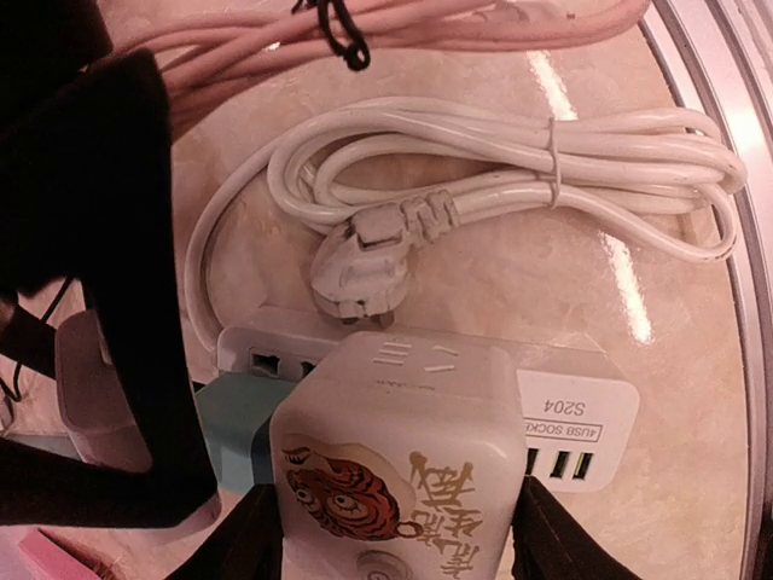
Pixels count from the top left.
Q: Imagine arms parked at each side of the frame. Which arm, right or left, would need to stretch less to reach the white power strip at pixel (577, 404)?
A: right
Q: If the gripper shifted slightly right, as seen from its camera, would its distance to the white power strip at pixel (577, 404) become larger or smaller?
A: smaller
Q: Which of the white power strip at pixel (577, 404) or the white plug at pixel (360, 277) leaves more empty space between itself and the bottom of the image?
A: the white plug
